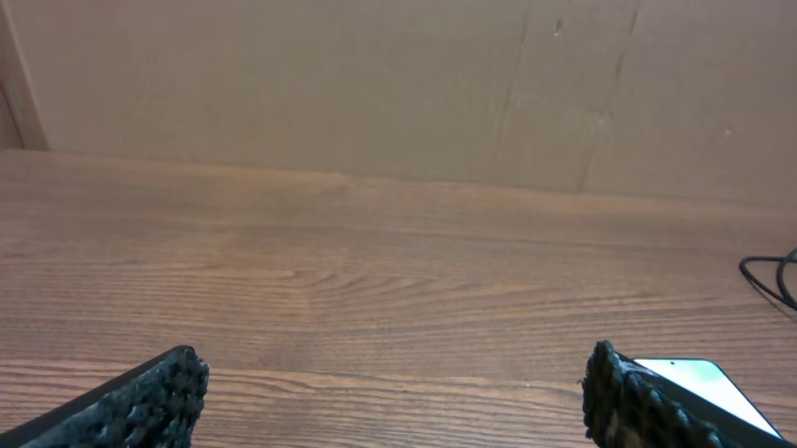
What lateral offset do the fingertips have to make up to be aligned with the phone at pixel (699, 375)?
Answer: right by 23.5 cm
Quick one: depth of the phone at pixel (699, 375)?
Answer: approximately 31.3 cm
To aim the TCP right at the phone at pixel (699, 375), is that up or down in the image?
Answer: down
